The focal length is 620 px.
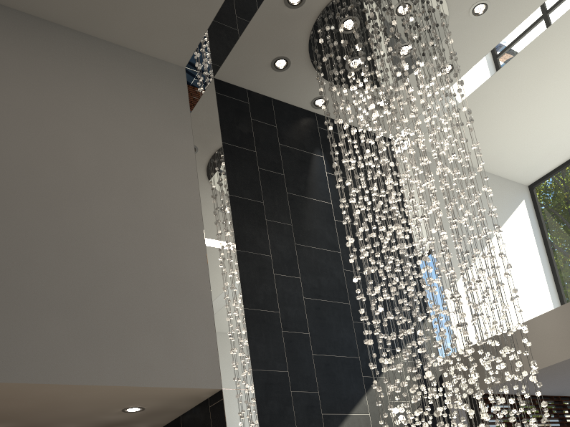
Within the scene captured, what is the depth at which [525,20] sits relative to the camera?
647 cm

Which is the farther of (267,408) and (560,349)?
(560,349)

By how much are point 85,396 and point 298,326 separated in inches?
77.6

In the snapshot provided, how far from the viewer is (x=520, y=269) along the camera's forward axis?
315 inches

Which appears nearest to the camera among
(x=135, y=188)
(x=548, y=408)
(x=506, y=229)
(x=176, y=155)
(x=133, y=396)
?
(x=133, y=396)

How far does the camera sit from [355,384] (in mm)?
5548

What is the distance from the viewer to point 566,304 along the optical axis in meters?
5.63

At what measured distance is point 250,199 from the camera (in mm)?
5990

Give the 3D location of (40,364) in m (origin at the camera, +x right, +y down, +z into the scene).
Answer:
(-1.67, 1.00, 4.13)

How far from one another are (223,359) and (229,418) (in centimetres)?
50

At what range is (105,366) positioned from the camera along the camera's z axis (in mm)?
4364

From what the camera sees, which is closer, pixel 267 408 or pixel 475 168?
pixel 267 408

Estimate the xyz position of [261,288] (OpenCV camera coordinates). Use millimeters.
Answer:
(-212, 652, 5520)

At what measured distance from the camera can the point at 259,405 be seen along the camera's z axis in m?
4.87

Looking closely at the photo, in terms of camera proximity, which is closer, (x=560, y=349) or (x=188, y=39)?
(x=560, y=349)

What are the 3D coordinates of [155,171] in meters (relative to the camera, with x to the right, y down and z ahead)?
(-1.10, -0.33, 5.54)

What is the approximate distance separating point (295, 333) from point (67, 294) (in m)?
1.98

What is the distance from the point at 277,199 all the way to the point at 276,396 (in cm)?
200

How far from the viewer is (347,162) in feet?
19.0

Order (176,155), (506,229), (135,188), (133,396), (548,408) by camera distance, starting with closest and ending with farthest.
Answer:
1. (133,396)
2. (135,188)
3. (176,155)
4. (548,408)
5. (506,229)

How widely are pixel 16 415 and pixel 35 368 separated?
2.75 feet

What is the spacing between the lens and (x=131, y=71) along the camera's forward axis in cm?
597
